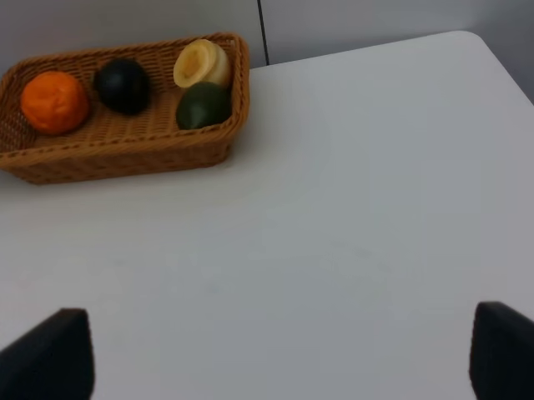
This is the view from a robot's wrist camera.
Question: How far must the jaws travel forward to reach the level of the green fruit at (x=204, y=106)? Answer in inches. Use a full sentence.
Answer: The axial distance from the jaws to the green fruit at (x=204, y=106) is 16.5 inches.

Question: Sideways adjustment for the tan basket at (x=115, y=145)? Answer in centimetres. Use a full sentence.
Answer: Centering the tool tip on the tan basket at (x=115, y=145) calls for a sideways translation of 15.0 centimetres left.

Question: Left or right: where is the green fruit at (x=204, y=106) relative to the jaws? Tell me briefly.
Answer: The green fruit at (x=204, y=106) lies to the gripper's left.

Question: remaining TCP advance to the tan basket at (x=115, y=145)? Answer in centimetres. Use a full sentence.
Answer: The fingertips would draw even with the tan basket at (x=115, y=145) after a forward move of 37.9 centimetres.

